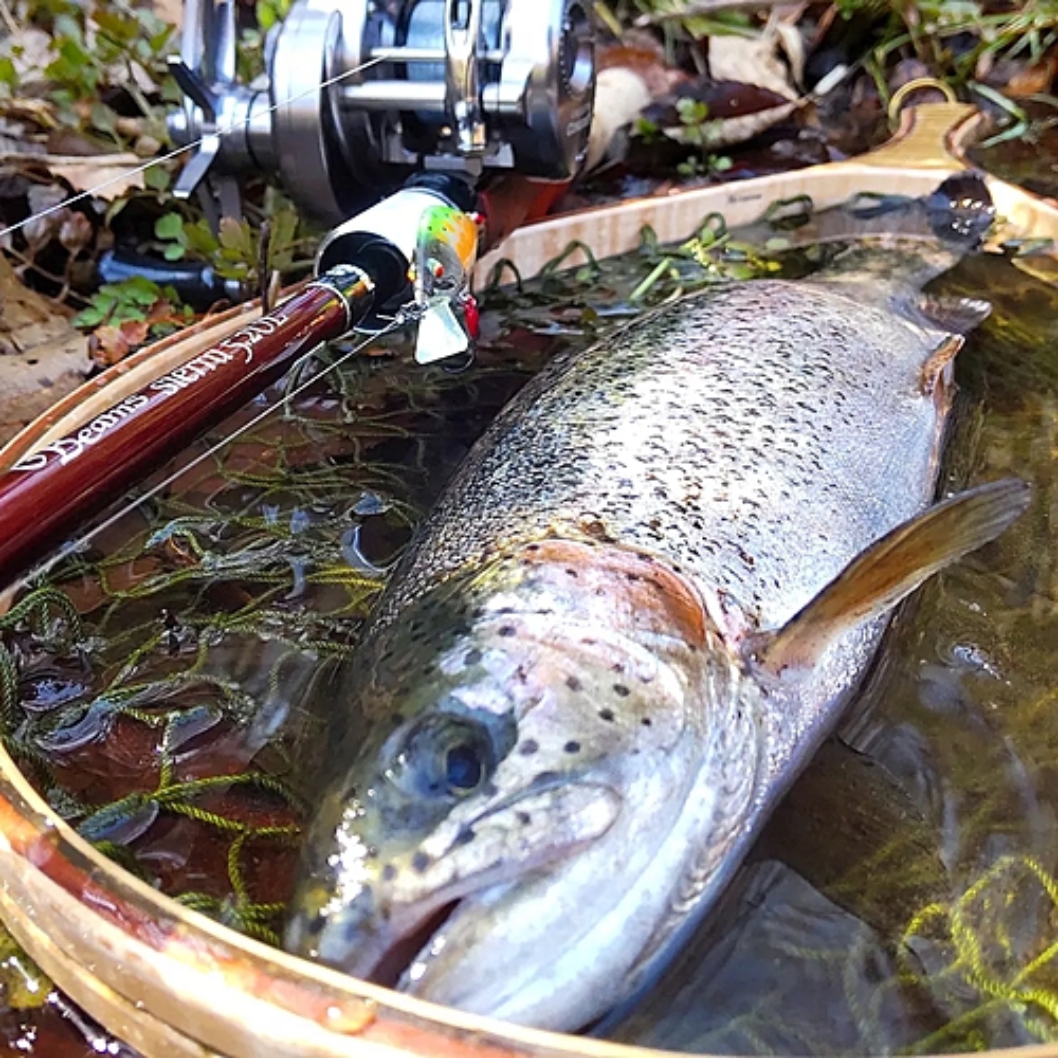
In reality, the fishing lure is 13 millimeters wide.
